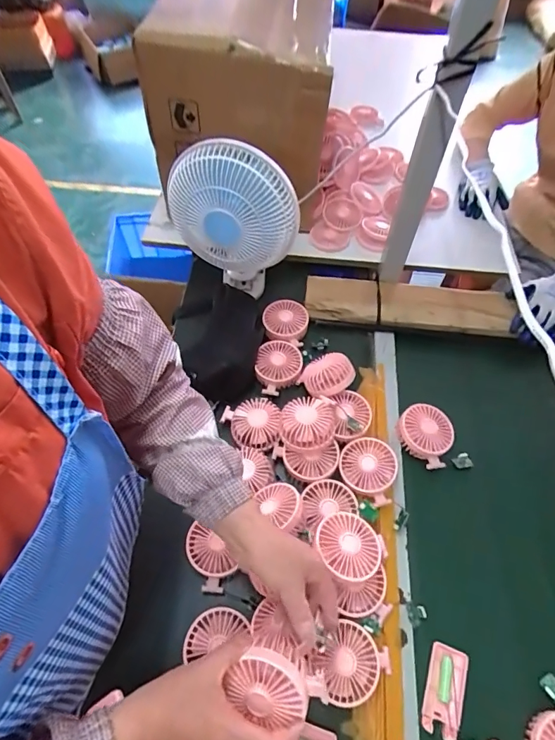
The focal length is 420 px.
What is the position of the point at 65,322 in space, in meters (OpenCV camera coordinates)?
(-0.125, -0.028, 0.248)

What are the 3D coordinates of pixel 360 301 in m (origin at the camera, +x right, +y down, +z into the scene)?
(0.165, -0.136, 0.827)

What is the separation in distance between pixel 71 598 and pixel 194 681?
159 mm

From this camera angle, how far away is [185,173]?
2.093 feet

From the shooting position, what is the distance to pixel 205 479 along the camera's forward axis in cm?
40.7

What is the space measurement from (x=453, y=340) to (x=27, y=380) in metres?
0.782

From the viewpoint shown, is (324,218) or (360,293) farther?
(324,218)

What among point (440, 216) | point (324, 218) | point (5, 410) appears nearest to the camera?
point (5, 410)

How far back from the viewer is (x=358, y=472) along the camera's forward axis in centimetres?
66.2

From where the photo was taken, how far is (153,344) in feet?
1.282

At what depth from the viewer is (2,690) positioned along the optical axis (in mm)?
246

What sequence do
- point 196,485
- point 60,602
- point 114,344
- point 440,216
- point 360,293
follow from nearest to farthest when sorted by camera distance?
point 60,602 < point 114,344 < point 196,485 < point 360,293 < point 440,216

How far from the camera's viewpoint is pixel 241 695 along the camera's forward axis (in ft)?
1.290

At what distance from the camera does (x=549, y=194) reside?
1.158 m

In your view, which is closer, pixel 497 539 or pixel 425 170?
pixel 497 539

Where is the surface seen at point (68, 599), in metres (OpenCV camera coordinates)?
(-0.144, 0.158, 0.288)

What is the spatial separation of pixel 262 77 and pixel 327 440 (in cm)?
59.6

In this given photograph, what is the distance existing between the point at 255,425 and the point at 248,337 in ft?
0.570

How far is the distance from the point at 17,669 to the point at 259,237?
58.3 cm

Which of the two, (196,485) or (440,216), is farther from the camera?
(440,216)

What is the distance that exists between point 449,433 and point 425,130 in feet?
1.577

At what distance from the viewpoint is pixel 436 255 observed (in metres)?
1.114

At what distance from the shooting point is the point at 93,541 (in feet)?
0.976
